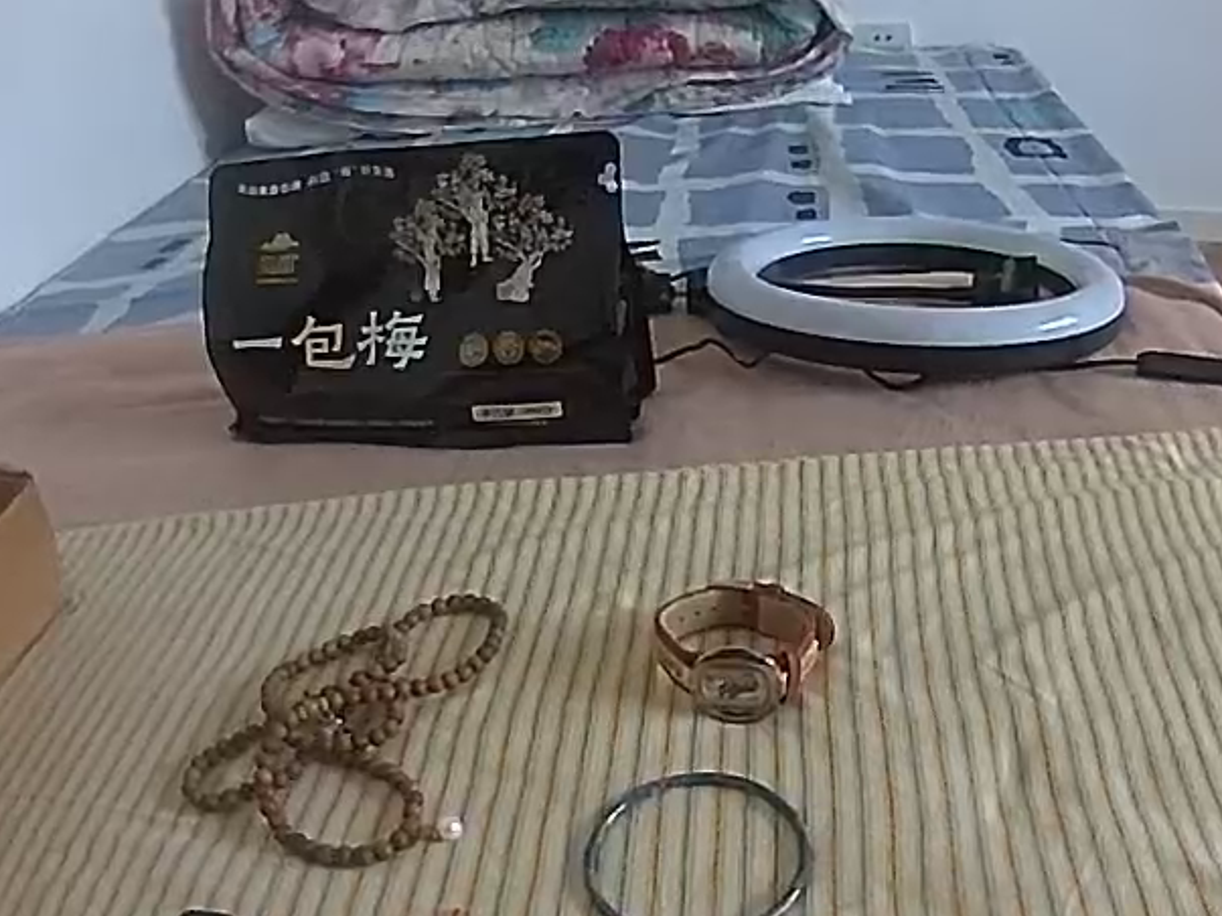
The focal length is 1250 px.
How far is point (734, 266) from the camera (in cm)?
73.2
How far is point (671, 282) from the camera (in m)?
0.769
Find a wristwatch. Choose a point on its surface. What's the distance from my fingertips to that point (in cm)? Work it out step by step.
Where the fingertips would meet: at (785, 904), depth ≈ 12.9 cm
Wristwatch: at (744, 659), depth ≈ 42.6 cm
Ahead = object depth - fingertip depth = 42.6 - 12.9 = 29.7 cm
Right of the fingertips ≈ -1.2 cm
Down from the fingertips ≈ -0.3 cm
Distance = √(ahead² + right² + down²) = √(29.7² + (-1.2)² + (-0.3)²) = 29.7 cm
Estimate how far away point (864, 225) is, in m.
0.847
